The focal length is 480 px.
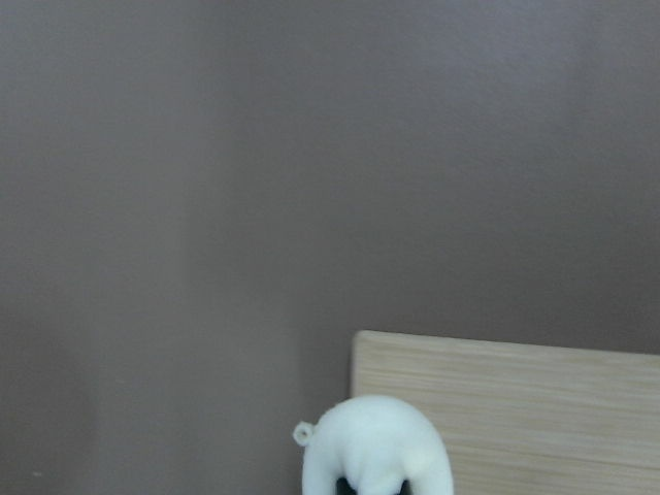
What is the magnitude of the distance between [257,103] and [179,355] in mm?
133

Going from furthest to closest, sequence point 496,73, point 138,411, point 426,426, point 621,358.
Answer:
1. point 138,411
2. point 496,73
3. point 621,358
4. point 426,426

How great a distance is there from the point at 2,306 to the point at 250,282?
14.2 cm

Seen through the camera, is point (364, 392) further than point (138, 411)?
No

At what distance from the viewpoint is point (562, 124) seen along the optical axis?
0.710 ft

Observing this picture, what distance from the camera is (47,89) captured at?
25.9 centimetres

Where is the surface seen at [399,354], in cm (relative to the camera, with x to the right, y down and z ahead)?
(3.0, 4.8, 21.0)

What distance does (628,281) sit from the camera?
21.0 centimetres

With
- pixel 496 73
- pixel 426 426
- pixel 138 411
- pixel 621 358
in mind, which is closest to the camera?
pixel 426 426

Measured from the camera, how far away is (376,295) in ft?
0.746

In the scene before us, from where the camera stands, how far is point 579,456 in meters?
0.195

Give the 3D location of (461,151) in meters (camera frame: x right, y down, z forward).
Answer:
(0.061, -0.044, 0.223)

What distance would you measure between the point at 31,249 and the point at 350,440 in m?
0.207

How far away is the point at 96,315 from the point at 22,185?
8.4 centimetres

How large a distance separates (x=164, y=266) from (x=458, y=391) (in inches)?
6.10

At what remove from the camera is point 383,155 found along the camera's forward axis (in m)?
0.229

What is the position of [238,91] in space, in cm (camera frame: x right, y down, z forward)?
(-4.7, -7.8, 24.2)

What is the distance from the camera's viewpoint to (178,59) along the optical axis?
247 millimetres

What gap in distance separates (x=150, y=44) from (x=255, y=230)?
0.114 metres

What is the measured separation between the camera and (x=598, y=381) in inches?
7.69

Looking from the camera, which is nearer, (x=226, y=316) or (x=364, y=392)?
(x=364, y=392)

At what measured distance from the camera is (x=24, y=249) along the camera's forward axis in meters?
0.259

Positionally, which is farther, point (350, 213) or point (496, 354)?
point (350, 213)
